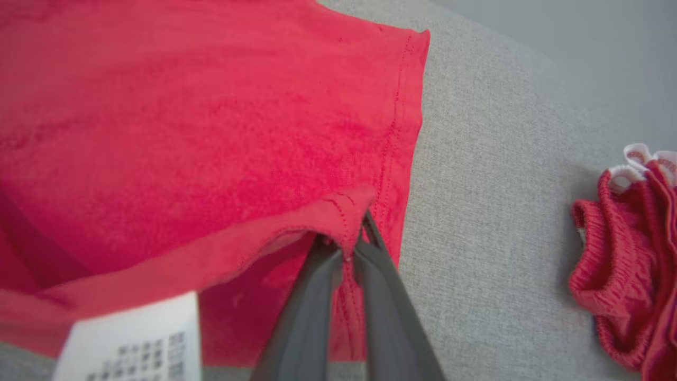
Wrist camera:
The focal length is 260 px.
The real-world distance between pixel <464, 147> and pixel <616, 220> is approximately 10.1cm.
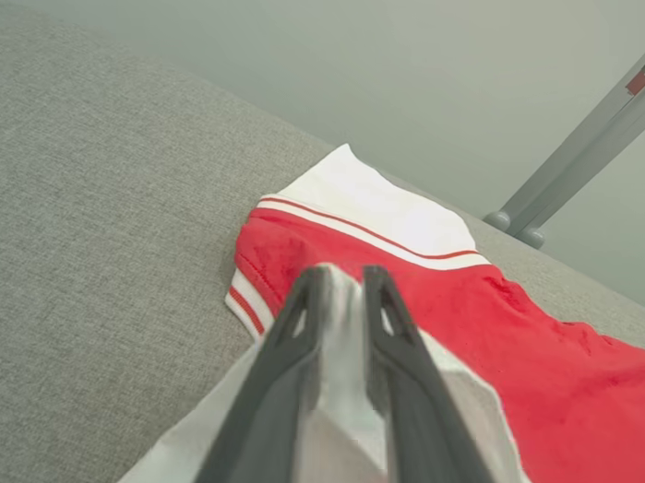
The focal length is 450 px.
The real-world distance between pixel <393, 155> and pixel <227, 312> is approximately 50.8cm.
